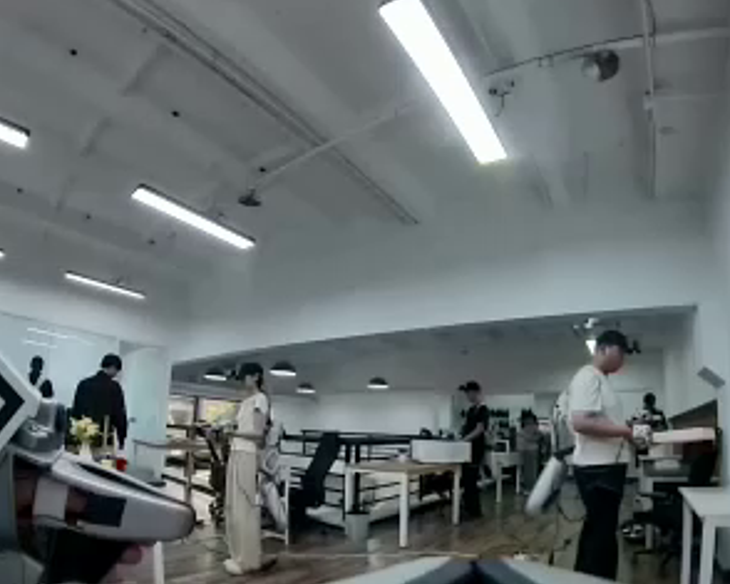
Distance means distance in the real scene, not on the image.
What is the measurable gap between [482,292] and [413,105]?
182.3 cm

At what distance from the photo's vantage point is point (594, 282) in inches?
113.00

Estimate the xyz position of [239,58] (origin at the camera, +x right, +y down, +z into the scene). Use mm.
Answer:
(-954, -1667, 2648)

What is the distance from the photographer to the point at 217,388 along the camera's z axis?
21.277 feet

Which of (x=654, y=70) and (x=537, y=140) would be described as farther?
(x=537, y=140)

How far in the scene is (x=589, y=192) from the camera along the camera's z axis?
10.451 ft

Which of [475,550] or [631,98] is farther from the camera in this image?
[475,550]

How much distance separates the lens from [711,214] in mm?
2182

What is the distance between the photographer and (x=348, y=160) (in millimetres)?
3601

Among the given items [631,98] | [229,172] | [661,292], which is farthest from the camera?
[229,172]

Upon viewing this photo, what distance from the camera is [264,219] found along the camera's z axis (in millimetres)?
5131

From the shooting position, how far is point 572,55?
1.742 m

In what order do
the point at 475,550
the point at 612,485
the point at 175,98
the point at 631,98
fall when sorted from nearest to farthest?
the point at 612,485 → the point at 631,98 → the point at 475,550 → the point at 175,98

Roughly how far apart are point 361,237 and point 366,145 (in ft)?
5.185

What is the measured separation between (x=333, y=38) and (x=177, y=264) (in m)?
5.333

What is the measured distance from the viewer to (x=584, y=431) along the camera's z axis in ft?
5.695

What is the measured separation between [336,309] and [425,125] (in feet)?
7.904

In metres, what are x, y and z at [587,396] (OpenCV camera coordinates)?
(1.263, 0.577, 1.833)

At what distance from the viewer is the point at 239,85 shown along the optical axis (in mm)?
2827

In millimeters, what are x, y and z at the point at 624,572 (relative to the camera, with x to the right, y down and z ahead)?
(1862, 2104, 1845)

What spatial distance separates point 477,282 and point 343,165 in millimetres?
1683

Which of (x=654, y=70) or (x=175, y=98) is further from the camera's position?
(x=175, y=98)

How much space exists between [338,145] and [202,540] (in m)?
3.823
